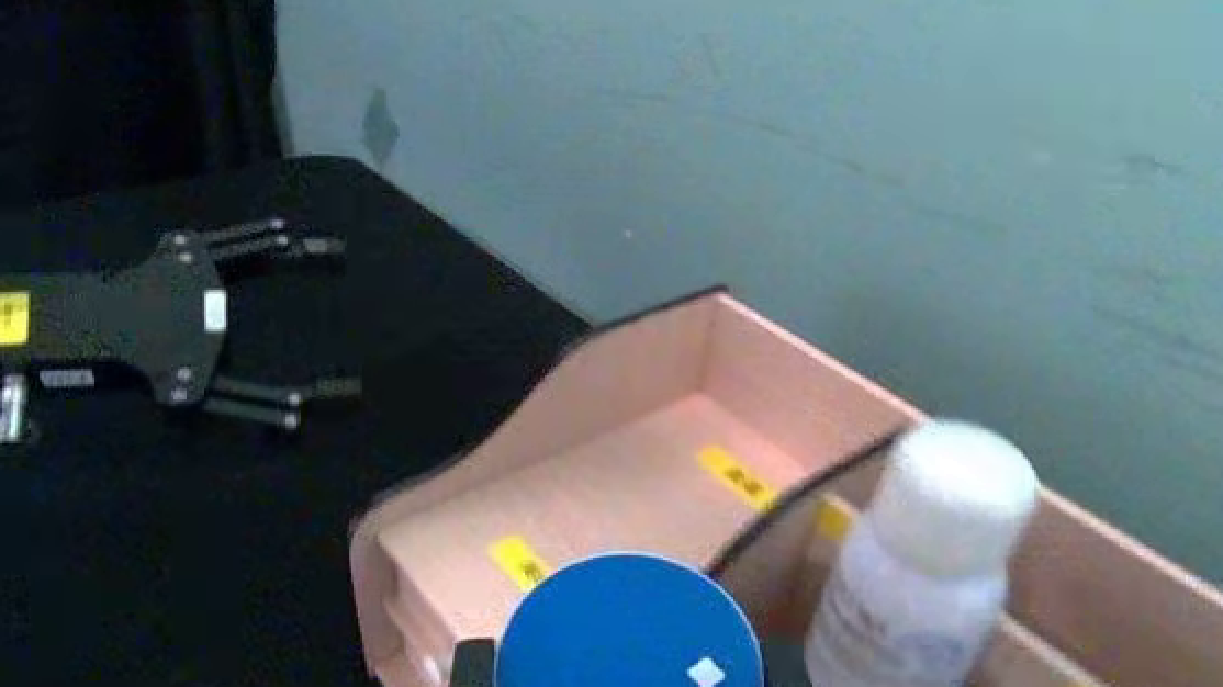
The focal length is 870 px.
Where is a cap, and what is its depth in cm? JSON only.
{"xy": [956, 497], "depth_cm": 20.5}
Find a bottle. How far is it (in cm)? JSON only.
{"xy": [907, 613], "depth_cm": 22.2}
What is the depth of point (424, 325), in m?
0.609
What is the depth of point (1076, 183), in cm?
34.0
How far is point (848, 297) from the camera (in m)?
0.447
